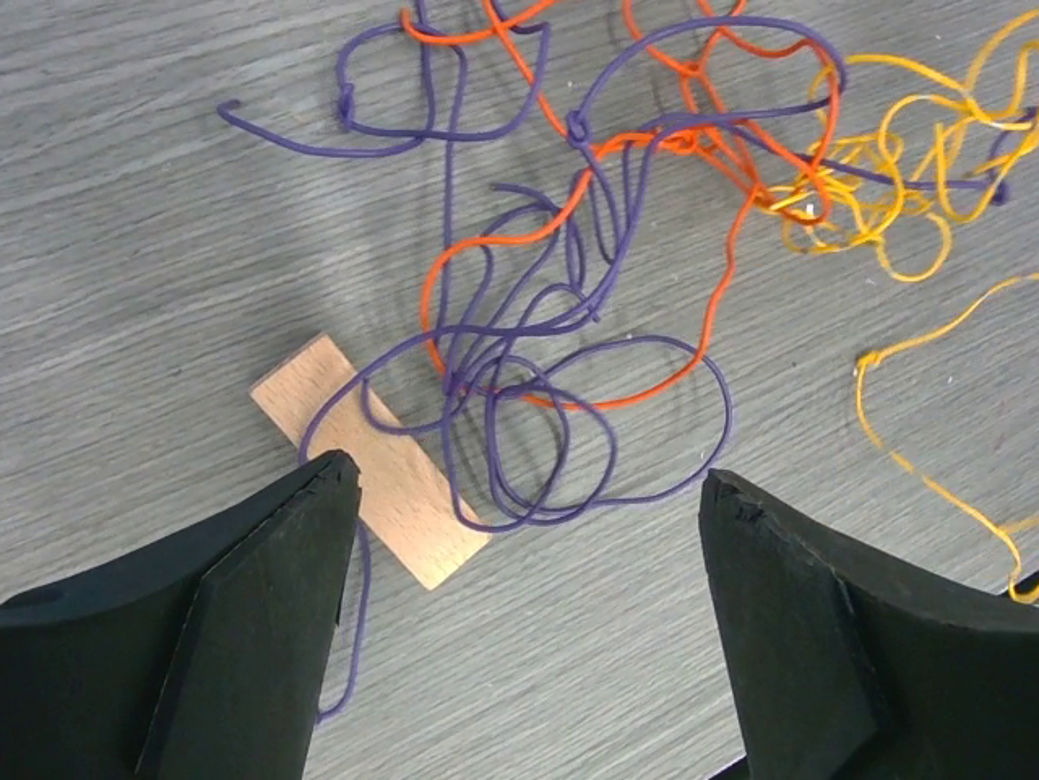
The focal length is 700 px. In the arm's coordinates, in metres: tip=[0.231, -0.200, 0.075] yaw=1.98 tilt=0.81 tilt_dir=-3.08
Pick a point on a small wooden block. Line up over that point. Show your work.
Small wooden block: at (405, 511)
Where the gripper would land: (455, 429)
Offset right in the picture ≈ -0.018 m
Offset up in the picture ≈ -0.021 m
Picture right, in the arm's axes = (cos(yaw), sin(yaw)) = (cos(1.98), sin(1.98)) = (-0.398, 0.917)
Picture up, in the arm's axes = (-sin(yaw), cos(yaw)) = (-0.917, -0.398)
Move = offset right * picture right + offset up * picture up = -0.018 * (-0.398, 0.917) + (-0.021) * (-0.917, -0.398) = (0.026, -0.008) m
Goal = tip + move = (0.231, -0.200) + (0.026, -0.008) = (0.257, -0.208) m
Length of the move = sqrt(0.026^2 + (-0.008)^2) = 0.027 m
Lined up already (within 0.02 m)? 0.027 >= 0.02, so no
